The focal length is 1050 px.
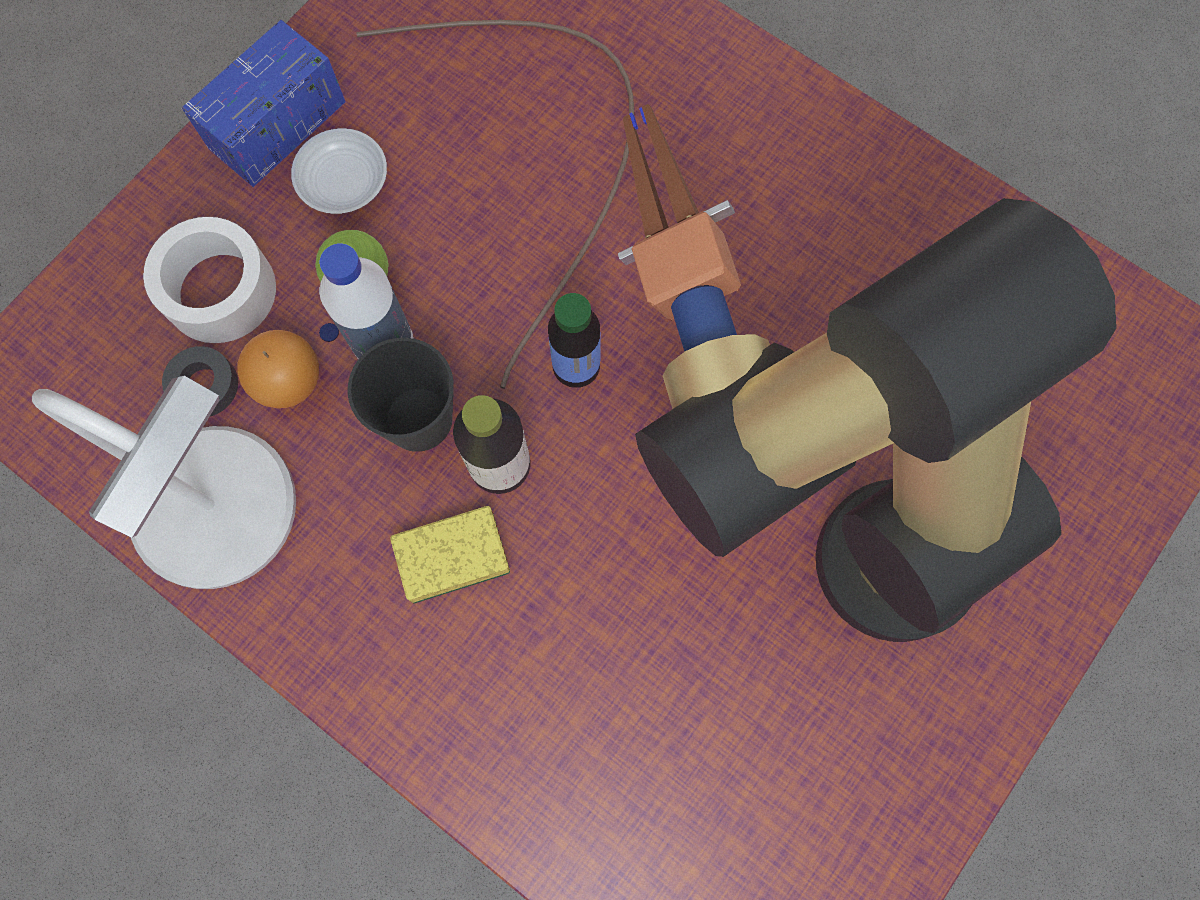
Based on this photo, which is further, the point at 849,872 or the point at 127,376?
the point at 127,376

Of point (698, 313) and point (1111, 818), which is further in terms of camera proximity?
point (1111, 818)

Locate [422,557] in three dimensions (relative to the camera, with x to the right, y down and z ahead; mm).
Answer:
(-153, 93, 901)

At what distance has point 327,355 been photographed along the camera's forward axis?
0.980 metres

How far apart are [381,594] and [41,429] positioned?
35.5cm

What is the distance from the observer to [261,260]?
959 mm

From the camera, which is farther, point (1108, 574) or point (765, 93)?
point (765, 93)

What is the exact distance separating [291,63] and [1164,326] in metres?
0.859

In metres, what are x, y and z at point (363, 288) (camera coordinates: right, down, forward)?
(-0.190, -0.130, 0.842)

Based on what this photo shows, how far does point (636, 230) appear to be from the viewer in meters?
1.014

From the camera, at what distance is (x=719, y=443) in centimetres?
68.4

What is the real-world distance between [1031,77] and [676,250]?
134.5 cm

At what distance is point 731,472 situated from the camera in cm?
68.0

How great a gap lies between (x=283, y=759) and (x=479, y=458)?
2.891 ft

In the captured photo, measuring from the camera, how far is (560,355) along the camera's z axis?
2.949 ft

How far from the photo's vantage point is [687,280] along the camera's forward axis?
2.501ft

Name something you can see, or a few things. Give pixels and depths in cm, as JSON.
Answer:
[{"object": "bottle", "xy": [574, 341], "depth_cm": 87.2}, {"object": "bowl", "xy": [339, 171], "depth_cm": 102.7}]

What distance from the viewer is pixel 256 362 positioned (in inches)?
35.85
